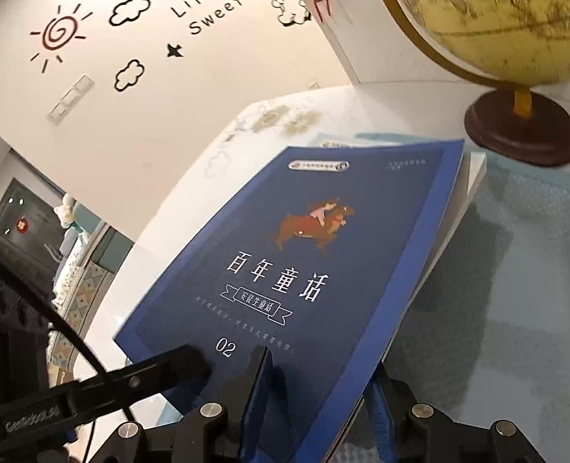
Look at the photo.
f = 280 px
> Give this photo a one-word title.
Book
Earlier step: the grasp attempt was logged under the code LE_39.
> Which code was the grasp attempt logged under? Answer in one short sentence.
The grasp attempt was logged under LE_39.
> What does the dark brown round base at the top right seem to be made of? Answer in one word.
Wood
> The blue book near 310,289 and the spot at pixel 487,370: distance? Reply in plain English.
Somewhere around 0.113 meters.
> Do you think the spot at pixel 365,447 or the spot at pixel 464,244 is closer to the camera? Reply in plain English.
The spot at pixel 365,447, it seems.
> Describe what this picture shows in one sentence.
A black gripper is holding a dark blue book with Chinese writing and a small picture of a rider on its cover, above a table.
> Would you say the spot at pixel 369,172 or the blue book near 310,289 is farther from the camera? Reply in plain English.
The spot at pixel 369,172 is the more distant one.
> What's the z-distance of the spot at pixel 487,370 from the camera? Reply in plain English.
Approximately 0.115 meters.
